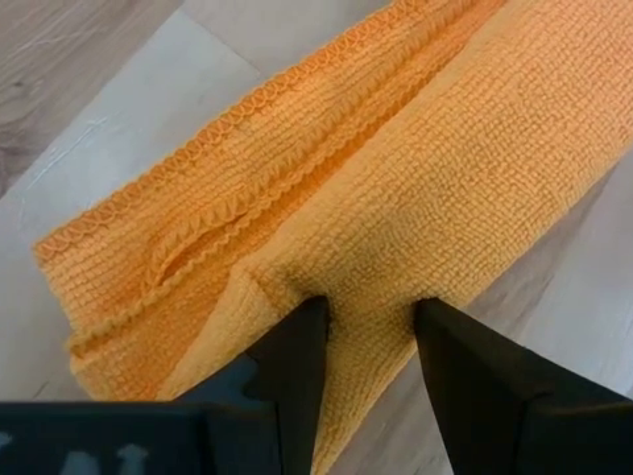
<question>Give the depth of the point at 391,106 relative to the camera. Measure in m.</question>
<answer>0.113</answer>
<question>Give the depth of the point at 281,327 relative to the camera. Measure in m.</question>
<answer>0.086</answer>
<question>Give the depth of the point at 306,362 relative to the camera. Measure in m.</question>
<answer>0.077</answer>
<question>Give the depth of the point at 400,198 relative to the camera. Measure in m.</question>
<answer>0.100</answer>
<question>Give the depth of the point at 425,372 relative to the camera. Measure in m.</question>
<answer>0.096</answer>
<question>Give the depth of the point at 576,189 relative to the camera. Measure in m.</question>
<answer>0.109</answer>
